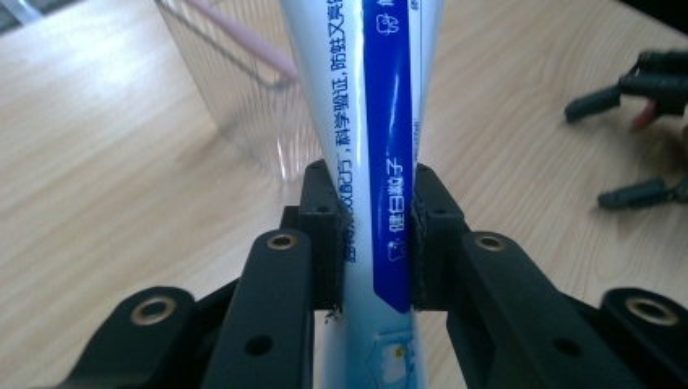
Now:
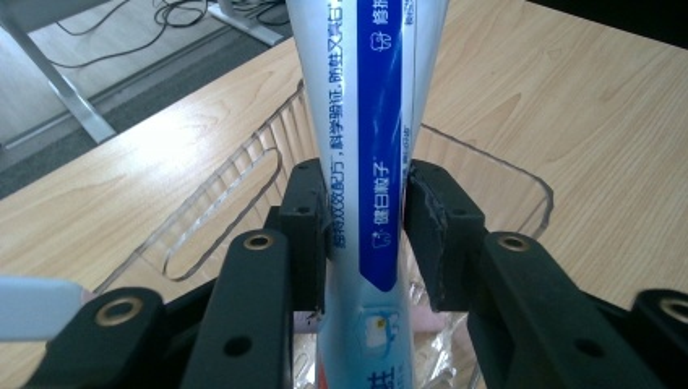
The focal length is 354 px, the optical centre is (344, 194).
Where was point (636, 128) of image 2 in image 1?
[500, 18]
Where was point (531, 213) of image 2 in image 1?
hidden
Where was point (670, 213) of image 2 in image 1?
[504, 68]
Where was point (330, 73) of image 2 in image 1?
moved
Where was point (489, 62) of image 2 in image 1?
out of view
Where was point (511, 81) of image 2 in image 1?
out of view
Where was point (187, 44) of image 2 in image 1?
out of view
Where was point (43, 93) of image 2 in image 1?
out of view
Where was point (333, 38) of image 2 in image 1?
moved
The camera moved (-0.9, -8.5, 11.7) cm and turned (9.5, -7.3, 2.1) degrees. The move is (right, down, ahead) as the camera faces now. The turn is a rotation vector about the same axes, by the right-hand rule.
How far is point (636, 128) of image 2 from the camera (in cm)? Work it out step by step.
In image 1: (500, 18)
Lens distortion: small
Without the rotation = (500, 18) rotated by (-9.5, 7.3, -2.1) degrees = (539, 71)
Shift in x = 539 - 636 = -97 px
Pixels from centre = 539 - 344 = 195 px
Depth = (focal length * move right - pixels from centre * move ahead) / shift = (354 * (-0.9) - 195 * 11.7) / (-97) = (-318.6 - 2281.5) / (-97) = -2600.1 / (-97) = 26.8 cm
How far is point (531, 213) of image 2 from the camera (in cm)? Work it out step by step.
In image 1: hidden, so can't triangulate
Depth ≈ 22.1 cm
